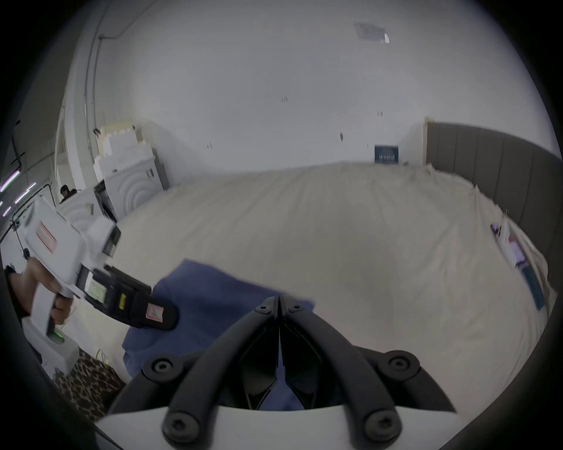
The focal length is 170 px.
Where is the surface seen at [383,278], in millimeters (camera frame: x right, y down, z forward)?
(167, 88, 234)

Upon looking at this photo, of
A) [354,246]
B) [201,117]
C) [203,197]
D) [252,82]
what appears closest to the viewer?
[354,246]

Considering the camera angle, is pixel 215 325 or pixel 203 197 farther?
pixel 203 197

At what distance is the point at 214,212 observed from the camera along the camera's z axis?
1.788ft

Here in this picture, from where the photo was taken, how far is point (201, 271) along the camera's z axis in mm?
299

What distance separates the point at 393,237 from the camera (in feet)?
1.000

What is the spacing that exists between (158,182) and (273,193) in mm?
1308

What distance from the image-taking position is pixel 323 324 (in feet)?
0.227

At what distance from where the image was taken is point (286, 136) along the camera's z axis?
1004 mm

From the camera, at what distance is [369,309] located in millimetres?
197

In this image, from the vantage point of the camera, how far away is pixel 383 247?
0.290m

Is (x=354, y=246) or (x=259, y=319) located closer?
(x=259, y=319)

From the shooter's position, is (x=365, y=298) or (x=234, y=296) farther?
(x=234, y=296)

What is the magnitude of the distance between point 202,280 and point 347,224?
0.334 m

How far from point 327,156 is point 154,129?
1.618 metres

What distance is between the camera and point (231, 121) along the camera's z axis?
3.322 feet

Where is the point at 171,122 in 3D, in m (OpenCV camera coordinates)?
(-0.972, -0.914, 1.073)

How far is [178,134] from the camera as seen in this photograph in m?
1.132

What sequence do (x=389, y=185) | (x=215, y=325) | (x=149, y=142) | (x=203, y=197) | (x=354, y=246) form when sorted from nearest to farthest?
1. (x=215, y=325)
2. (x=354, y=246)
3. (x=389, y=185)
4. (x=203, y=197)
5. (x=149, y=142)

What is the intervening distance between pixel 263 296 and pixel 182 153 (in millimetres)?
1492

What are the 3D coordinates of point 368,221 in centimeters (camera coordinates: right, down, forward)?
(20.9, -0.9, 37.0)

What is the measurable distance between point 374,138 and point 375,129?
61mm

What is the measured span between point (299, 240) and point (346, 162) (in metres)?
0.842
